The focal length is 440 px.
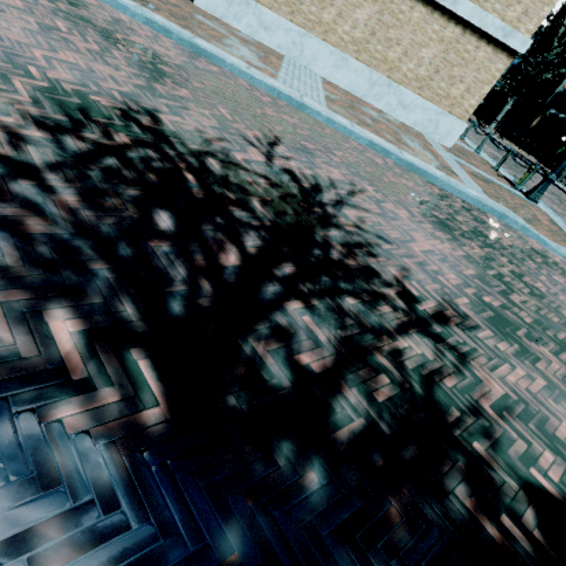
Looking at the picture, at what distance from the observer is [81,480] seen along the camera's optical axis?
63.5 inches

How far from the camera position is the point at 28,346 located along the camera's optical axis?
6.22 feet

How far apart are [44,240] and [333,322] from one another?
82.3 inches

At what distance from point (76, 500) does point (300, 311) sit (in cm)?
202

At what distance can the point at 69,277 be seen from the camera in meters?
2.33

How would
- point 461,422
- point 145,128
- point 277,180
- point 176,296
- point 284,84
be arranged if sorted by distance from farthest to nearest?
point 284,84, point 277,180, point 145,128, point 461,422, point 176,296

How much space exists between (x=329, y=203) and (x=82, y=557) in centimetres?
459

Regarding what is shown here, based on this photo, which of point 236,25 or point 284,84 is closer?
point 284,84

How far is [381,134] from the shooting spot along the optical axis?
1057cm

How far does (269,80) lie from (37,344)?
8.44 m

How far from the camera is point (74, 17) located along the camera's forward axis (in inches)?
246

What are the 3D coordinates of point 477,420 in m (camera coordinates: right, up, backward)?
(1.39, -0.99, -3.39)

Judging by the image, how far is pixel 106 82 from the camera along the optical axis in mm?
4832

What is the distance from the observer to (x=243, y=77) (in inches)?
338

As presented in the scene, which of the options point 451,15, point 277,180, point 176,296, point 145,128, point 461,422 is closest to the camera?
point 176,296

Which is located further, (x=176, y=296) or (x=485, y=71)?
(x=485, y=71)

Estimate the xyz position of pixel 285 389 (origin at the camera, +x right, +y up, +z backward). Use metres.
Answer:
(0.00, -0.61, -2.57)

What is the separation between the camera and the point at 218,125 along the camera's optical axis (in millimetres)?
5641

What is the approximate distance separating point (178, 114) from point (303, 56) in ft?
32.6

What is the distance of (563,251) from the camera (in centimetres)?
1059

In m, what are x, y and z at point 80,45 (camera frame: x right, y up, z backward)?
(-2.64, 3.08, -5.36)

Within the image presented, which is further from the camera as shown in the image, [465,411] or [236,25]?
[236,25]

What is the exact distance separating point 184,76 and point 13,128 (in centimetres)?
410
